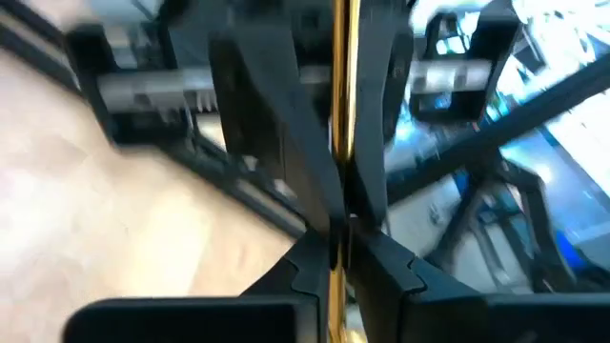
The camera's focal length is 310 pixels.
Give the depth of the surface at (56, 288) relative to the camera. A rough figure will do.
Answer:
around 0.30 meters
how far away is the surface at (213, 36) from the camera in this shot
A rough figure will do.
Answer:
around 0.11 meters
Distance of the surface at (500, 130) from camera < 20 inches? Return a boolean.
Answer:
true
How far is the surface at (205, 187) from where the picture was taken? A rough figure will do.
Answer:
around 0.49 meters
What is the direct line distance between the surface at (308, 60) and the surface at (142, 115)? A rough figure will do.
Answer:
around 0.08 meters
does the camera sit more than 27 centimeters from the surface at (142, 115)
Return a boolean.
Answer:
false
